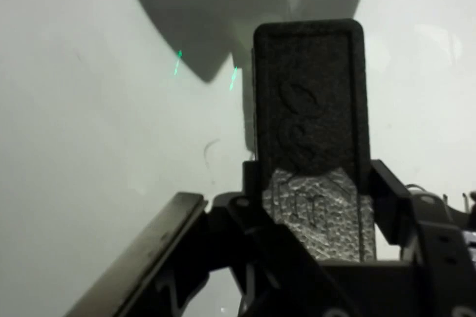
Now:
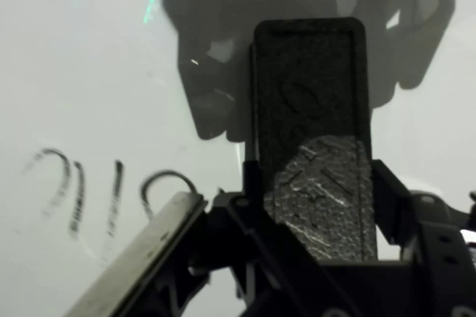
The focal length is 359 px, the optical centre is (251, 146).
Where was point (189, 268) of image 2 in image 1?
on the gripper
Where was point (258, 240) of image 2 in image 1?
on the gripper
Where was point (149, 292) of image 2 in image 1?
on the gripper
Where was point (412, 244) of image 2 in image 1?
on the gripper
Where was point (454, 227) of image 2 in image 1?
on the gripper
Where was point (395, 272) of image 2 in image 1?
on the gripper
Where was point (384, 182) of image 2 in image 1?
on the gripper
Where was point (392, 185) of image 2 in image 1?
on the gripper
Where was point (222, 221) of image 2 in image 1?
on the gripper
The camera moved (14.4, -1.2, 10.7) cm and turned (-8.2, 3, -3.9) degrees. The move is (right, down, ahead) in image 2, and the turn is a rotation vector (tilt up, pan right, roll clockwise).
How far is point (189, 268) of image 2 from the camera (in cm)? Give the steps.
In image 1: it moves with the camera, so can't triangulate
Depth by eye ≈ 11.6 cm
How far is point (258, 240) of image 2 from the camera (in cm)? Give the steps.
In image 1: it moves with the camera, so can't triangulate
Depth by eye ≈ 9.5 cm
